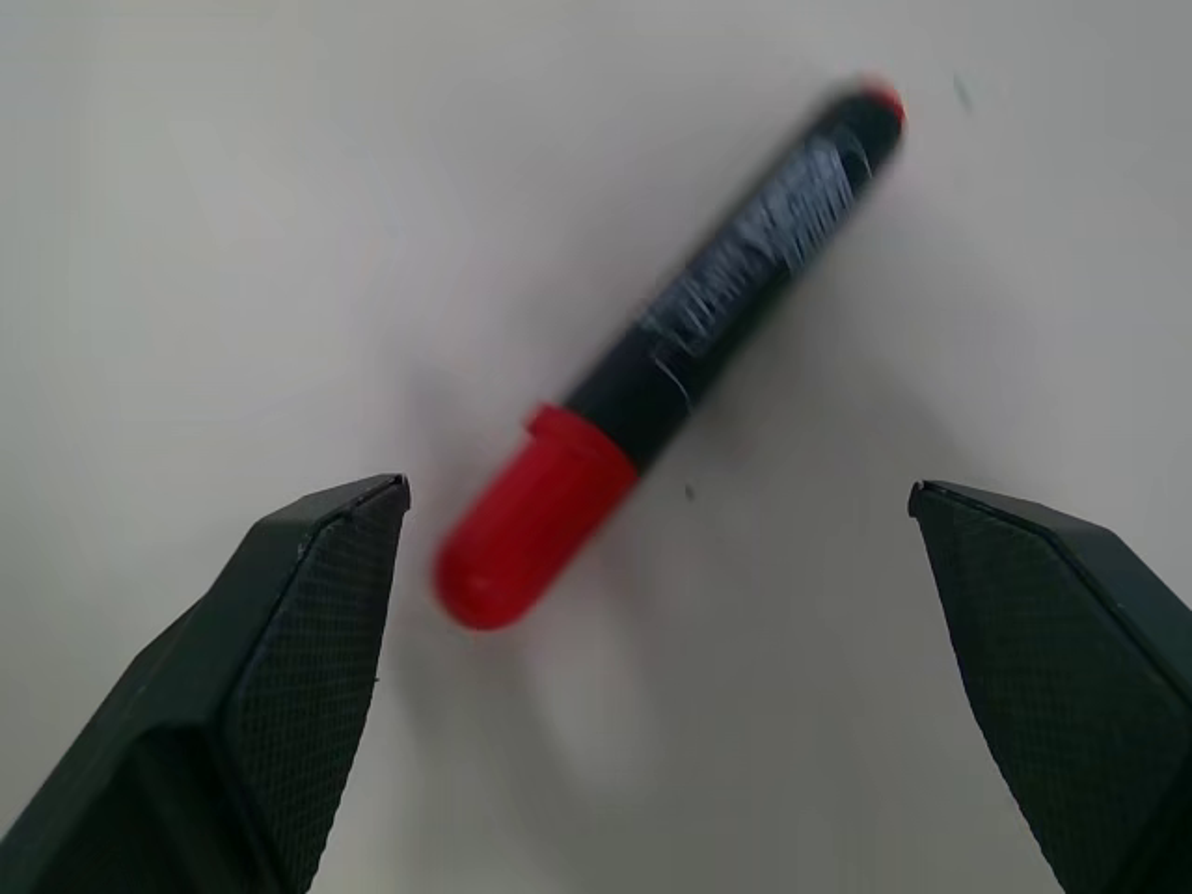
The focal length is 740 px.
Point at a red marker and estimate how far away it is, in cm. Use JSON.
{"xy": [593, 442], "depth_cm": 11.1}
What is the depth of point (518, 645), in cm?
11.5
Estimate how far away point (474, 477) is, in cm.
12.2
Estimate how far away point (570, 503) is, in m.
0.109
